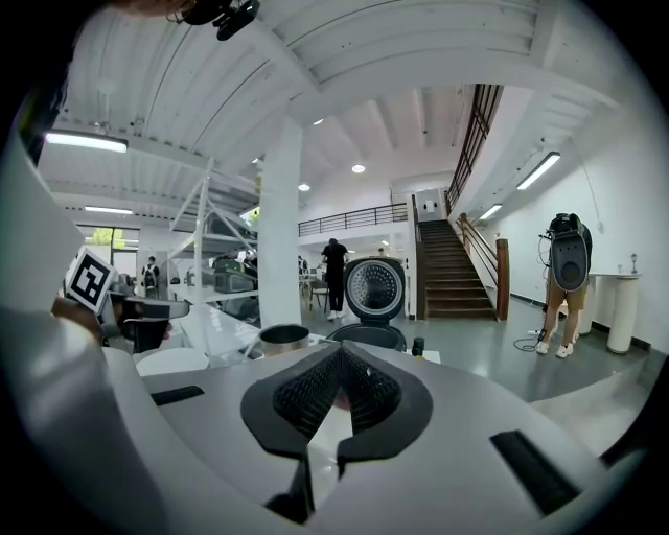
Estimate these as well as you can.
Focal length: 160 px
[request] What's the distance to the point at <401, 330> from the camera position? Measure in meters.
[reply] Somewhere near 2.160 m.
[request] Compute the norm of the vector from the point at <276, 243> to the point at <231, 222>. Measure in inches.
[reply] My estimate is 15.9 in.
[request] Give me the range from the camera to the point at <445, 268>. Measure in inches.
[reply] I'd say 130.1 in.
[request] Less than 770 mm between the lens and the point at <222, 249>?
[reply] No
